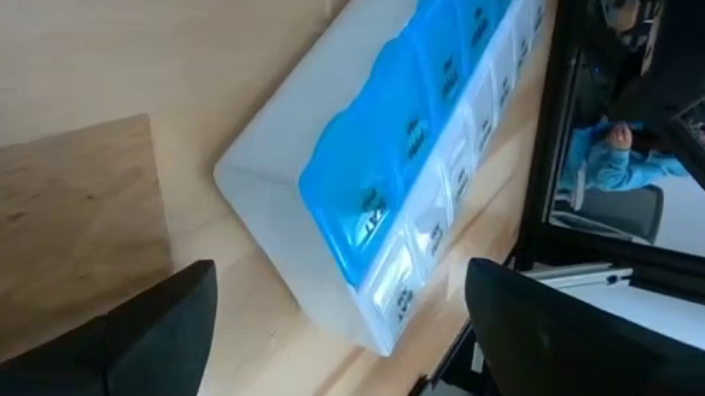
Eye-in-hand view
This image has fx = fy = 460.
Can you tell me the distance from the gripper's fingers to the light blue pill organiser seen at x=347, y=166?

Around 2.7 cm, I'd say.

